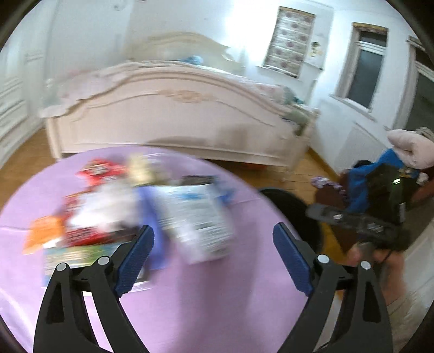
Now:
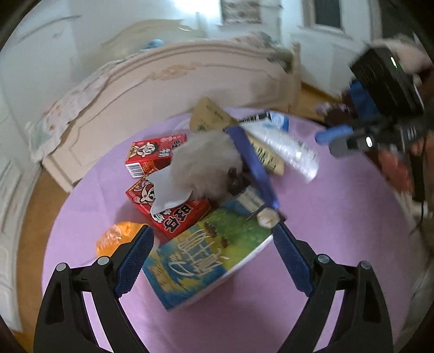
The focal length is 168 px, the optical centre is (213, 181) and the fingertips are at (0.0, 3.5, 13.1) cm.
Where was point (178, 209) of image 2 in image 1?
[84, 230]
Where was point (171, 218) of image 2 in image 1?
[76, 233]
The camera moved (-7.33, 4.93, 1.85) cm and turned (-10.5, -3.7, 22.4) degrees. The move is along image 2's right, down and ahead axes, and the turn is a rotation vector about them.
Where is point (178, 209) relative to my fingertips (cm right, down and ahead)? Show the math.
Match in image 1: (84, 230)
Lens distortion: too large to triangulate
Depth by eye ≈ 15.8 cm
Right of the camera = (x - centre x) · depth / focal length = (178 - 213) · 15.8 / 168 = -3.3 cm
Down from the camera = (y - centre y) · depth / focal length = (209 - 181) · 15.8 / 168 = 2.6 cm
Offset = (right, down, depth) - fingertips = (-3.3, 2.6, 15.8) - (0.0, 3.5, 13.1) = (-3.3, -0.9, 2.7) cm
Would the fingertips close on that exact spot? no
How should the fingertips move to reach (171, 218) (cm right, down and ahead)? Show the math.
Match in image 1: (76, 233)
Lens distortion: too large to triangulate
Depth by eye ≈ 15.3 cm
Right of the camera ≈ -3.9 cm
Down from the camera ≈ 3.5 cm
Offset = (right, down, depth) - fingertips = (-3.9, 3.5, 15.3) - (0.0, 3.5, 13.1) = (-3.9, 0.0, 2.2) cm
Would the fingertips close on that exact spot? no
